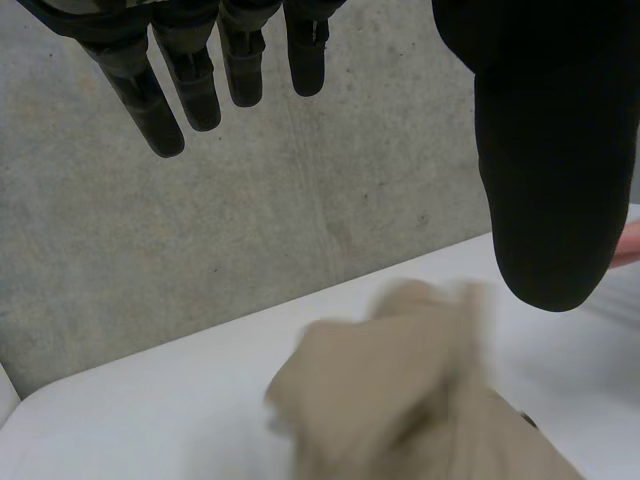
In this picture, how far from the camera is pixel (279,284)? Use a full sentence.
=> The estimated depth of pixel (279,284) from the camera is 74.6 centimeters.
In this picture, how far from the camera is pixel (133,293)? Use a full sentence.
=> The estimated depth of pixel (133,293) from the camera is 66.9 centimeters.
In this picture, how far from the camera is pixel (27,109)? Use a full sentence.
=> The estimated depth of pixel (27,109) from the camera is 56.9 centimeters.
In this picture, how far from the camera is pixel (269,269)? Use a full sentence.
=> The estimated depth of pixel (269,269) from the camera is 73.4 centimeters.
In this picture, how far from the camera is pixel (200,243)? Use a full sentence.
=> The estimated depth of pixel (200,243) from the camera is 68.6 centimeters.
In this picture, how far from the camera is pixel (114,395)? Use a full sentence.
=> The estimated depth of pixel (114,395) from the camera is 59.0 centimeters.
